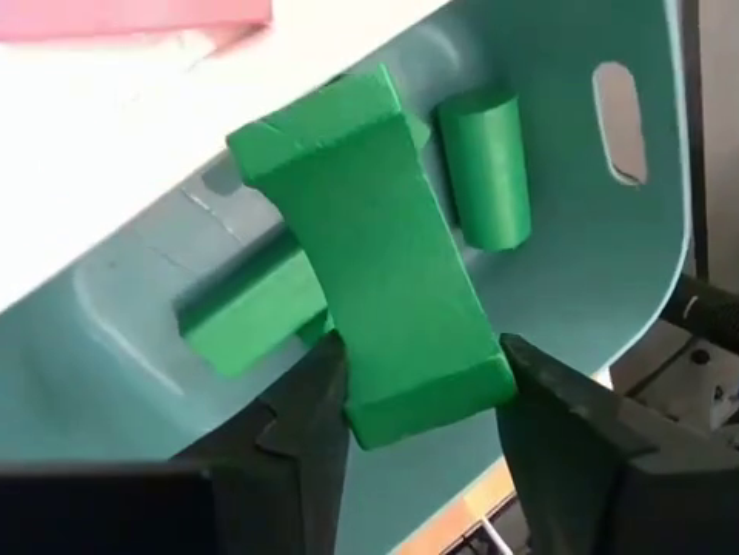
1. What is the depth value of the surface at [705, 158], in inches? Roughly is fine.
68 in
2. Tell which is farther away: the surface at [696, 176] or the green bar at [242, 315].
The surface at [696, 176]
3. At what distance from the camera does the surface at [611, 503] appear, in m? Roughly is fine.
0.06 m
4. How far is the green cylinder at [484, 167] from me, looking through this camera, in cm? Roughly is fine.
20 cm
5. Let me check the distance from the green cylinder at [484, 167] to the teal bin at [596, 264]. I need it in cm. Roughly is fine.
6 cm
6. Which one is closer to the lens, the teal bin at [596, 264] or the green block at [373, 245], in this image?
The green block
